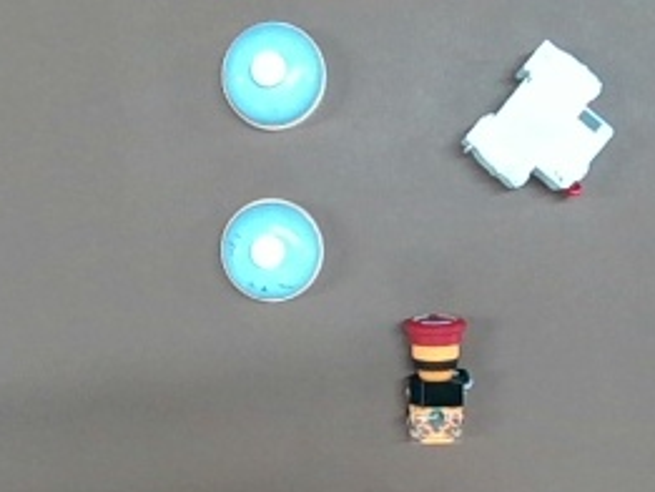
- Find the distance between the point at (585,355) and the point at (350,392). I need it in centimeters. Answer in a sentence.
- The point at (585,355) and the point at (350,392) are 15.2 centimeters apart.
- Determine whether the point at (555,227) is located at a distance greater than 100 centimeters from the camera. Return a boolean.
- false
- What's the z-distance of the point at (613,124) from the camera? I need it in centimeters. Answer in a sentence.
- The distance from the camera to the point at (613,124) is 60.6 centimeters.
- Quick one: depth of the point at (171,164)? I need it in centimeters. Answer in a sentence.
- The point at (171,164) appears at a camera distance of 62.1 centimeters.
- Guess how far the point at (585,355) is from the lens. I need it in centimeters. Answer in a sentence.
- The camera sees the point at (585,355) at a depth of 61.1 centimeters.
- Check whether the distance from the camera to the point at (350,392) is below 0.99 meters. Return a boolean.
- true
